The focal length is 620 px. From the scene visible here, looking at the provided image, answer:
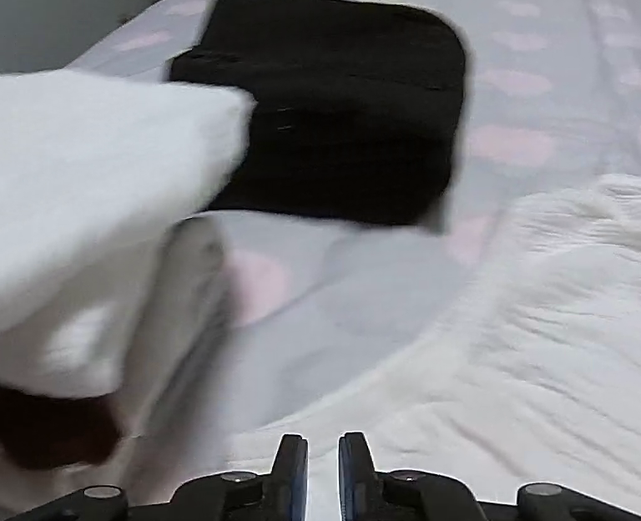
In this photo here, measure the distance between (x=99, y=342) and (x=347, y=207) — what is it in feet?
0.884

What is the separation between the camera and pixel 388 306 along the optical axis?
37.9cm

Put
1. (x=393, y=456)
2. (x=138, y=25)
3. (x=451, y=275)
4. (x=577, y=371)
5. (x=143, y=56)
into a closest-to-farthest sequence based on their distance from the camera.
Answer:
(x=393, y=456) → (x=577, y=371) → (x=451, y=275) → (x=143, y=56) → (x=138, y=25)

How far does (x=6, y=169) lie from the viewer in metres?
0.238

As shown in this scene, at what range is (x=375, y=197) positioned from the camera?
1.421ft

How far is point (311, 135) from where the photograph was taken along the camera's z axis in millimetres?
413

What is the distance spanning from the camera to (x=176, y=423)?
0.320 m

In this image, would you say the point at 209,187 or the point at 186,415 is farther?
the point at 186,415

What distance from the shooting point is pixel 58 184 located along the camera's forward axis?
0.220 meters

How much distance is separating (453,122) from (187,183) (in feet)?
0.762

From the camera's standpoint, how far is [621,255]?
1.341 ft

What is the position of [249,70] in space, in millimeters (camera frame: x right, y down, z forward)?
(-49, -131, 416)

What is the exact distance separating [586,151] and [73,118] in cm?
42.8

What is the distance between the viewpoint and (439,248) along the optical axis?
0.418m

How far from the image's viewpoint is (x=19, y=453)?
0.665 ft

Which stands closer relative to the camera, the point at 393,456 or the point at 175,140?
the point at 175,140

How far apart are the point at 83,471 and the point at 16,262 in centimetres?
11.1

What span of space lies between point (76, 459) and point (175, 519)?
136 millimetres

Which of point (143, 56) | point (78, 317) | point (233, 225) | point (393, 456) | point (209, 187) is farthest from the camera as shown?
point (143, 56)

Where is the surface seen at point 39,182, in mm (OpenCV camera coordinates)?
(-107, -31, 222)

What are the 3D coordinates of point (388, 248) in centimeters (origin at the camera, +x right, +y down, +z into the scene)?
(4.6, -0.8, 42.0)

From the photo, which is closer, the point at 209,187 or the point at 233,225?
the point at 209,187

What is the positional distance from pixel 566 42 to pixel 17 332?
2.472 ft
